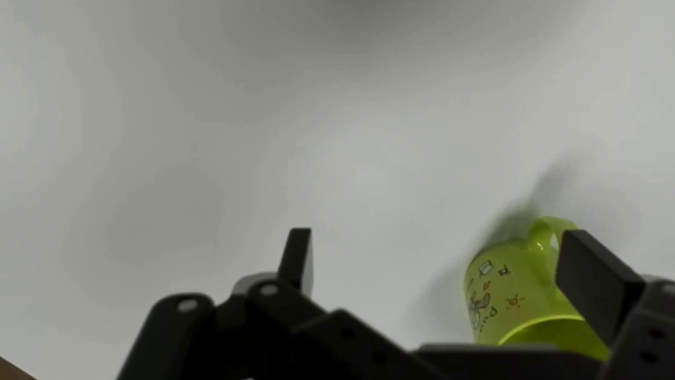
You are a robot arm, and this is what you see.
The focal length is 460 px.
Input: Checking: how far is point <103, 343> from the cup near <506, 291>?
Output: roughly 357 millimetres
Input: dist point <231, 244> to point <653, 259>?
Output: roughly 322 millimetres
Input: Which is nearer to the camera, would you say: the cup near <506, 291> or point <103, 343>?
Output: the cup near <506, 291>
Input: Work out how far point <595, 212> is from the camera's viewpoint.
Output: roughly 327 millimetres
